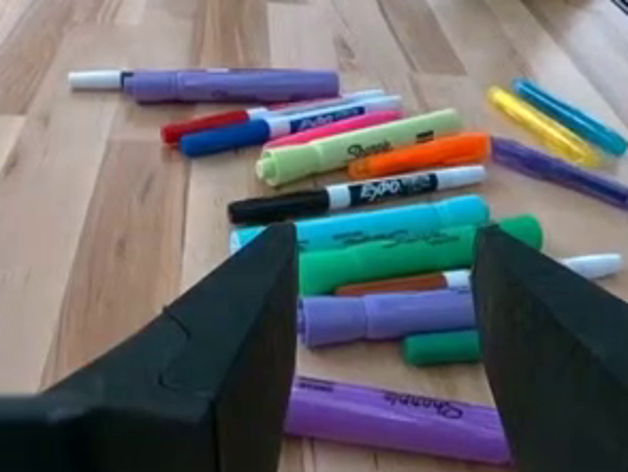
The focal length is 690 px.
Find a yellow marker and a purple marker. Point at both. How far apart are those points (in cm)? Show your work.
Yellow marker: pixel (560, 139), depth ~ 40.3 cm
Purple marker: pixel (342, 413), depth ~ 22.9 cm
Offset across the image ~ 15.8 cm
Depth offset = 40.3 - 22.9 = 17.4 cm
Straight-line distance = sqrt(offset across the image**2 + depth offset**2) = sqrt(15.8**2 + 17.4**2) = 23.5 cm
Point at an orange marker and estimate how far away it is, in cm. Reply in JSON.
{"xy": [451, 150], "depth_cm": 37.9}
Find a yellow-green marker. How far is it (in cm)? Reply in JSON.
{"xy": [285, 165], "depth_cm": 34.5}
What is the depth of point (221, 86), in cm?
40.5
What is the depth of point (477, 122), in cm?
42.5
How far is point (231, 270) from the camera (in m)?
0.086
